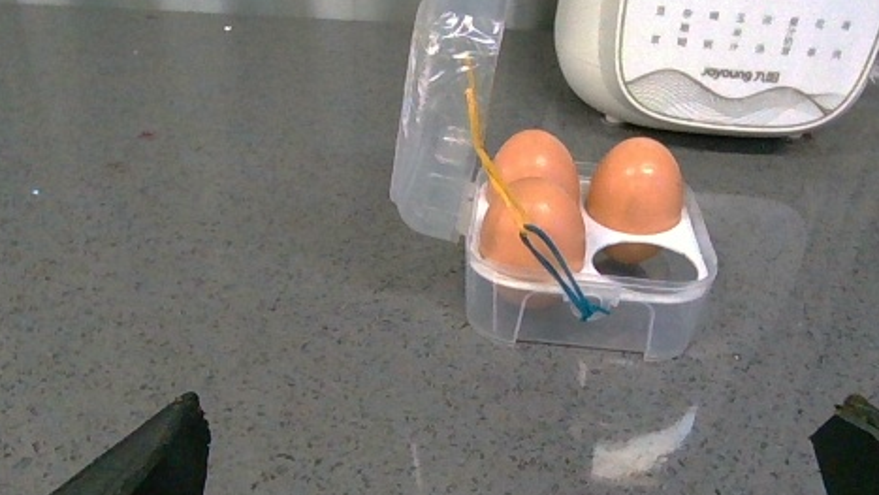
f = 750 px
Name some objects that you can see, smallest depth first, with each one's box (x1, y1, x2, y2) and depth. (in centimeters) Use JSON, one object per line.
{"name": "brown egg", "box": [480, 177, 585, 279], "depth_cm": 29.1}
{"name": "brown egg", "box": [587, 137, 685, 263], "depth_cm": 32.3}
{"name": "brown egg", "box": [493, 128, 580, 201], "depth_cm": 32.6}

